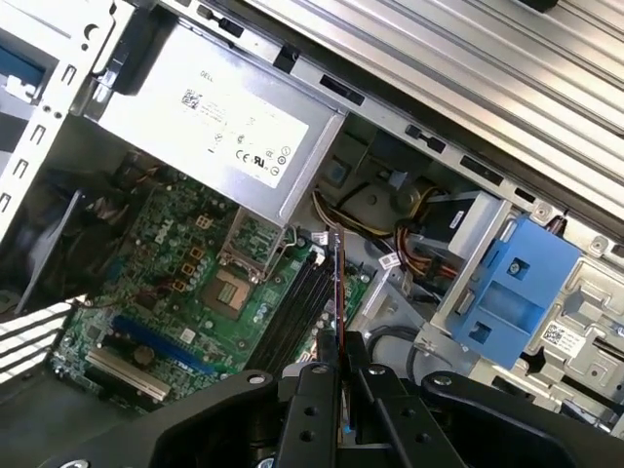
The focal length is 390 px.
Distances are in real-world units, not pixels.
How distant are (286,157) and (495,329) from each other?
0.160 metres

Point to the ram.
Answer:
(338,283)

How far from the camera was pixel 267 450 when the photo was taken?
10.5 cm

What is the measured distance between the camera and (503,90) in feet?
1.236

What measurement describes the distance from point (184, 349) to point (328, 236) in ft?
0.602

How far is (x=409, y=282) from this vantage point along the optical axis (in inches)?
13.83

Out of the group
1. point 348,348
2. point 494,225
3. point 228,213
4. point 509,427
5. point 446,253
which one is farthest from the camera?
point 228,213

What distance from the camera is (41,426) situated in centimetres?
33.1

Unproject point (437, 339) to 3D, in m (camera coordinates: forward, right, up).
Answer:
(0.248, 0.081, -0.066)

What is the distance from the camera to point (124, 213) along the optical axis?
1.002ft

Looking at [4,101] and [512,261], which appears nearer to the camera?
[512,261]

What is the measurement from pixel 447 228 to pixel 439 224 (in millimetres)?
21

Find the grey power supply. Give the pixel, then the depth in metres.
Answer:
[215,117], 0.229 metres

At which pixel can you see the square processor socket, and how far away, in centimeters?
(235, 289), 38.0 centimeters

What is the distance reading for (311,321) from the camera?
37.5 centimetres

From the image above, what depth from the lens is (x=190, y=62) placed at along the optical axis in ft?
0.744

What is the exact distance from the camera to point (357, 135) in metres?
0.376

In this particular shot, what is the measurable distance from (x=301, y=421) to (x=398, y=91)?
0.601 ft

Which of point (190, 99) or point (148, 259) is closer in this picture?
point (190, 99)

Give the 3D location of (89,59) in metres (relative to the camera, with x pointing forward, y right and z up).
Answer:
(0.213, -0.125, 0.100)
